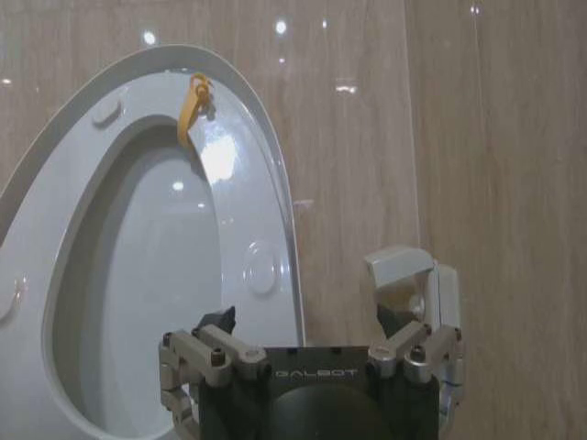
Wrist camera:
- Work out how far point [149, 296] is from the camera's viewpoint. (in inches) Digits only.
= 15.5
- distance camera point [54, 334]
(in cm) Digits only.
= 34.6
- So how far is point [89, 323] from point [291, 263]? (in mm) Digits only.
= 277
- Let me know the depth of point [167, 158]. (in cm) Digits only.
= 43.1
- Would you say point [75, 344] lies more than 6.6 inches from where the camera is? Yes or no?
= yes
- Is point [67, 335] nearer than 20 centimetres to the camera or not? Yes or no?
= no
